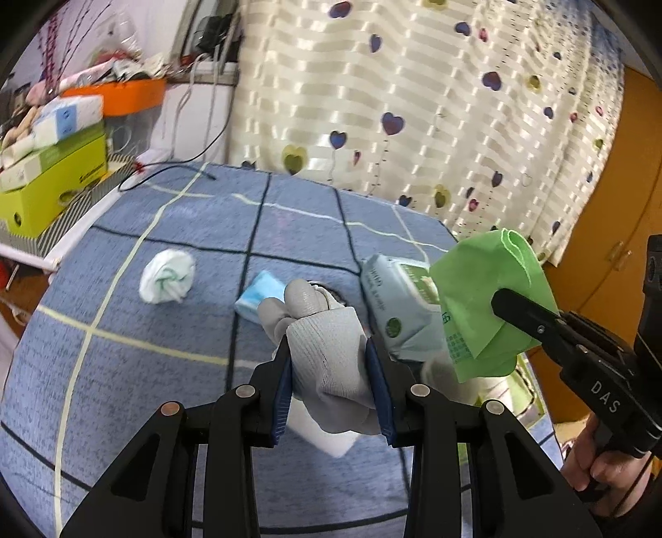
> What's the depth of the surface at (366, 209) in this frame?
Around 57.5 cm
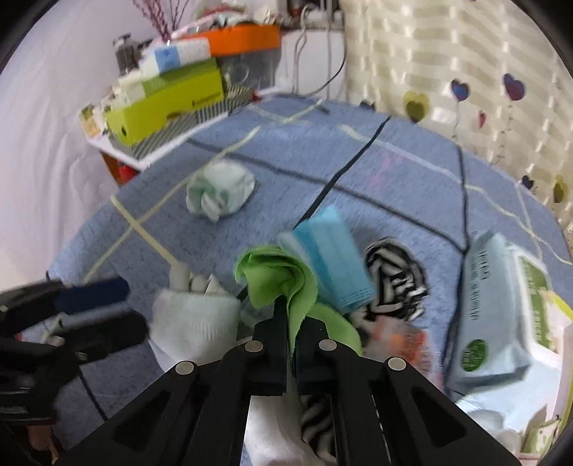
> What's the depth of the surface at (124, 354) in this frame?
Around 12.6 cm
